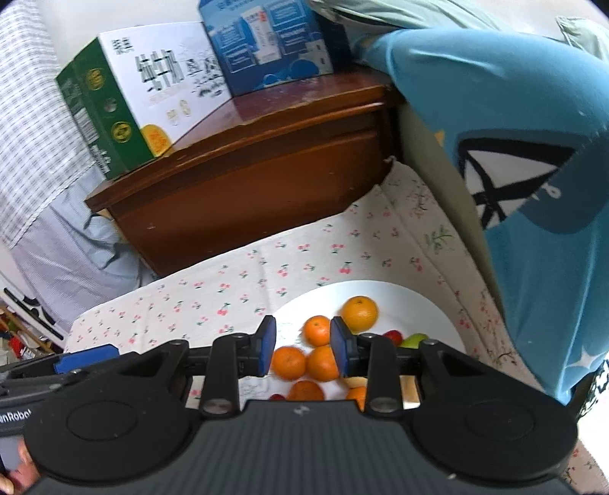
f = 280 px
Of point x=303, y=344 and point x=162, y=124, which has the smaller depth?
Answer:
point x=303, y=344
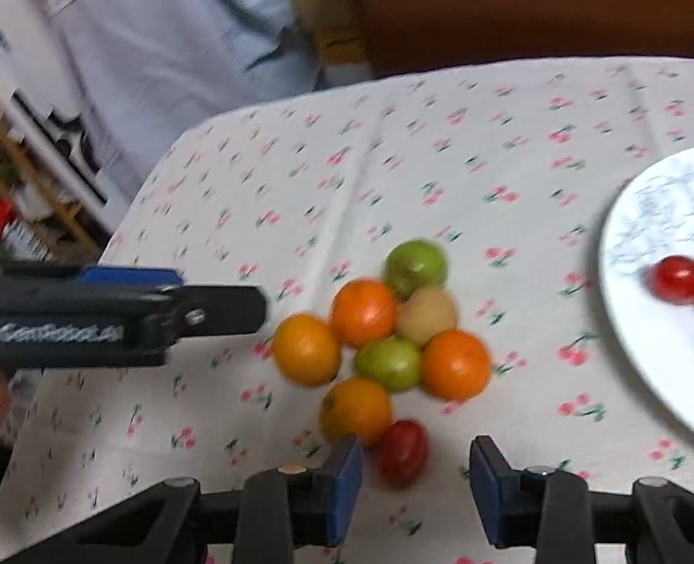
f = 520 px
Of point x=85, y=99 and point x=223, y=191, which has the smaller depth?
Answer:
point x=223, y=191
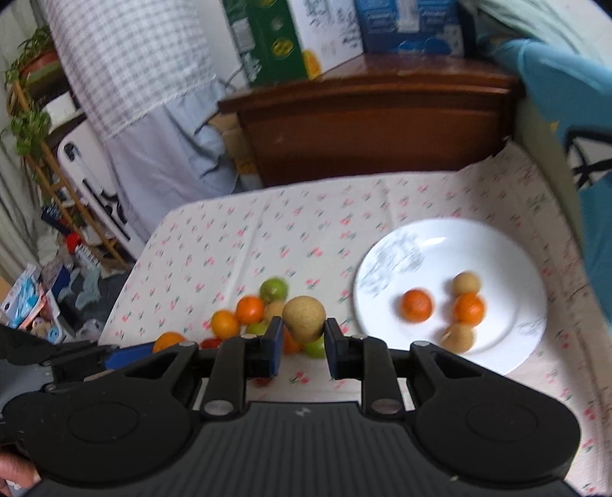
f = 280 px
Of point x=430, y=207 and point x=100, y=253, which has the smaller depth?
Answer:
point x=430, y=207
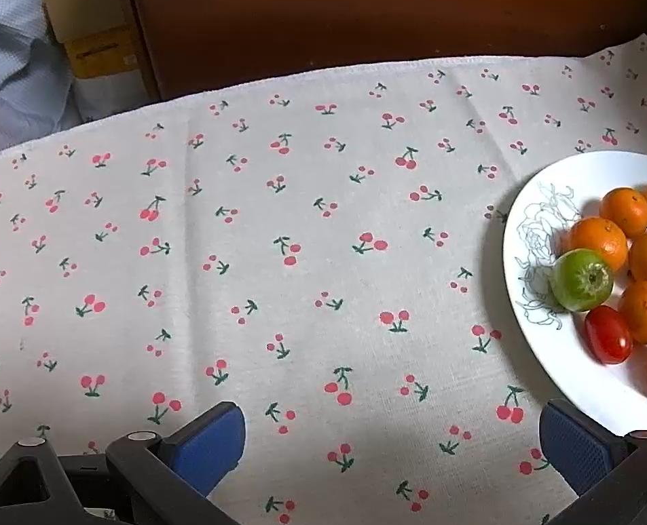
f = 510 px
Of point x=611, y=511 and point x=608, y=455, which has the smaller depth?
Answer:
point x=611, y=511
